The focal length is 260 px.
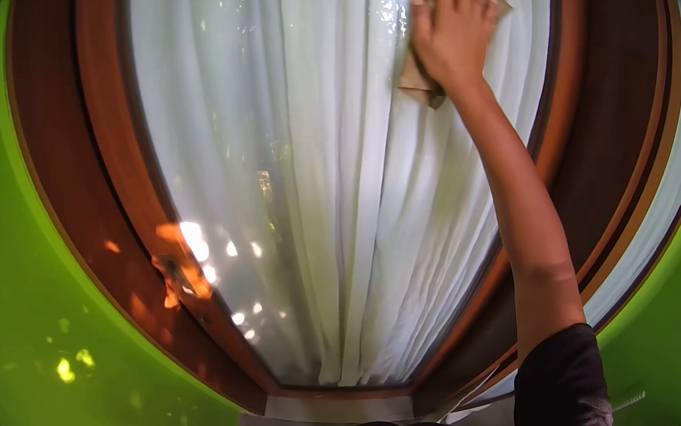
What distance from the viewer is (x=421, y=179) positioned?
387 mm

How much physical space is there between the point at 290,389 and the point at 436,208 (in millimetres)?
1246

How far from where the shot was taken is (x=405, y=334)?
2.507ft

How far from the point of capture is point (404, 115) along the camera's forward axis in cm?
33.6

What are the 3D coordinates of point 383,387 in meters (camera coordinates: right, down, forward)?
(0.216, 0.872, 1.092)

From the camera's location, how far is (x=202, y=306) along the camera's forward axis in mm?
562

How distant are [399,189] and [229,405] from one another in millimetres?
1352

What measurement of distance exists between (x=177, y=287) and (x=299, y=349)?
1.907 ft

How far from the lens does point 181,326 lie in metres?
0.56

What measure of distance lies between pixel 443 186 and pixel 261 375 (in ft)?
3.39

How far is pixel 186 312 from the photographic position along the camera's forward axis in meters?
0.59

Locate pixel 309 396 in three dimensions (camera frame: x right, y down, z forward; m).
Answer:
(-0.170, 0.983, 1.158)

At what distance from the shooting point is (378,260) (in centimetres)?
51.3

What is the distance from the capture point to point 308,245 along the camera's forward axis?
19.72 inches

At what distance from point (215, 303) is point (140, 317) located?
0.20 metres

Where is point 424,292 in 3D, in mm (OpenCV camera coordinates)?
(200, 190, 586)

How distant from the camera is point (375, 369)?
0.98m
